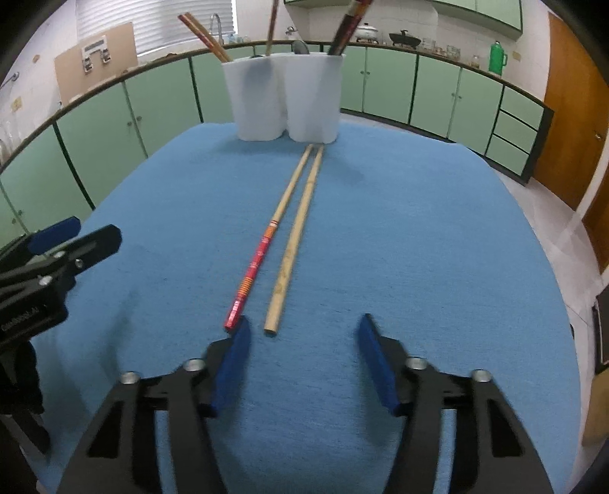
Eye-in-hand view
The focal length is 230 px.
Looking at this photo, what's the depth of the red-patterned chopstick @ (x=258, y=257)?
15.0 cm

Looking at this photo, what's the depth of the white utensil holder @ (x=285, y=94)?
23.4 cm

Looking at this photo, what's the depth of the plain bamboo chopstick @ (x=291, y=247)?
15.4 cm

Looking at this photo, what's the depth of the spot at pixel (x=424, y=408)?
5.2 cm

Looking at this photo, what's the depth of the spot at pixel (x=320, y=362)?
11.0 cm

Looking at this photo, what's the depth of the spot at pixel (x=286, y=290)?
13.8 cm

